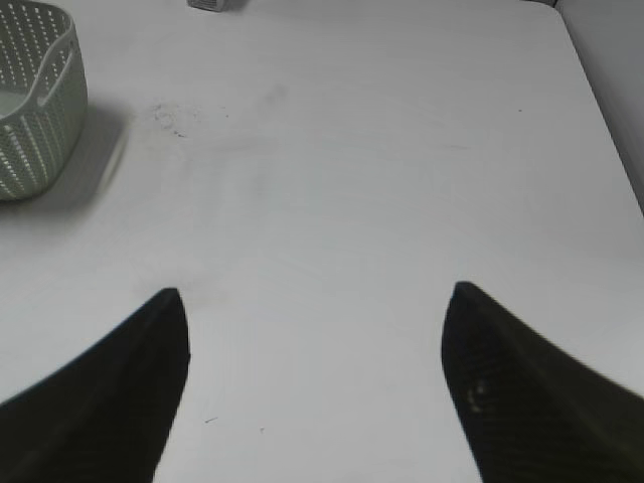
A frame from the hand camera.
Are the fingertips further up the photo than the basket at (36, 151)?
no
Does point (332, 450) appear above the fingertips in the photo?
no
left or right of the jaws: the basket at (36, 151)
left
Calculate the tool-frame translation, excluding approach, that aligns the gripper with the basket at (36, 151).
left by 19.2 cm and down by 2.4 cm
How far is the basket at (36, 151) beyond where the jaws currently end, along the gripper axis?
24.1 cm
